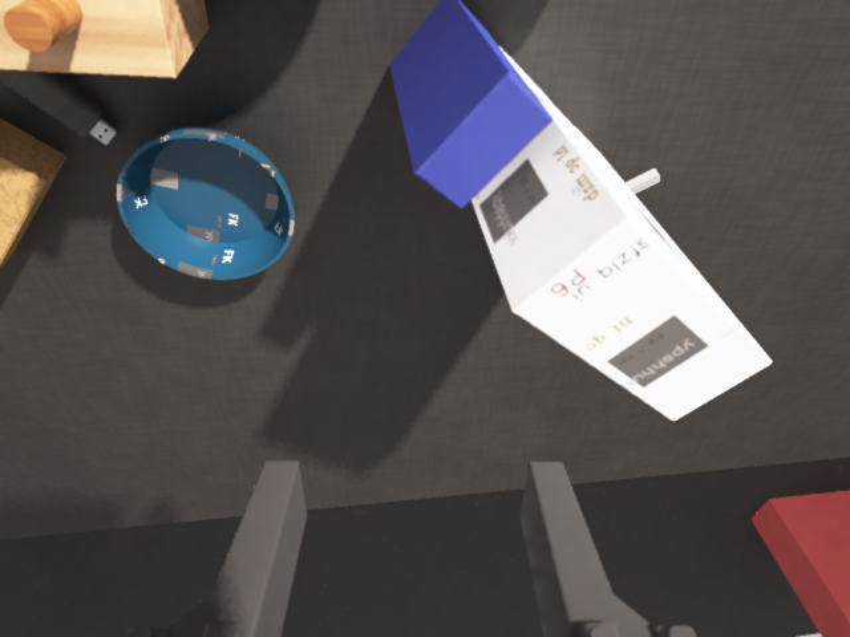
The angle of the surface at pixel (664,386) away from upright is 90°.
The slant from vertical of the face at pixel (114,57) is 90°.
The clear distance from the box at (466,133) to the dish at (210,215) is 56mm.
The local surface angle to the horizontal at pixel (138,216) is 74°.
